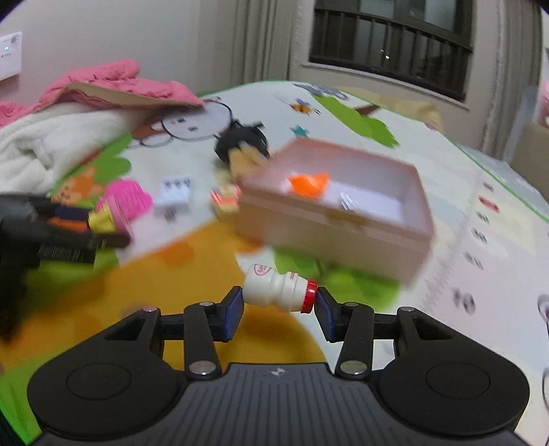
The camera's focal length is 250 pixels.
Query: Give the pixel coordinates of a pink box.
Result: x=343, y=236
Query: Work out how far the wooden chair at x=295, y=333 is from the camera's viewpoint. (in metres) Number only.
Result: No wooden chair in this image.
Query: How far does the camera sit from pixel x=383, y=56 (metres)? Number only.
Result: 1.619
